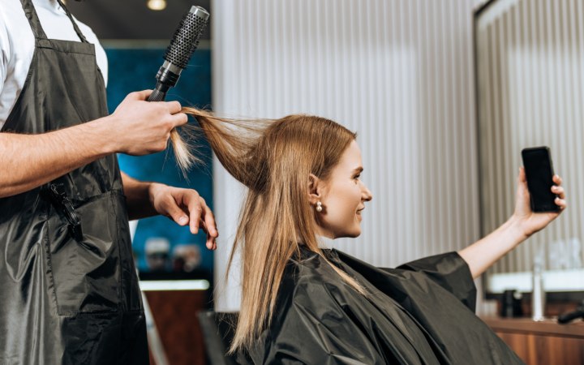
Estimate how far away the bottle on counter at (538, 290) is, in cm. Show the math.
Edges: (538, 260), (538, 321)
Physical size ≈ 24.1 cm
Apparent size = 321 − 260 = 61 px
Focal length ≈ 750 px
Depth = focal length × physical size ÷ apparent size = 750 × 24.1 ÷ 61 = 296.3 cm
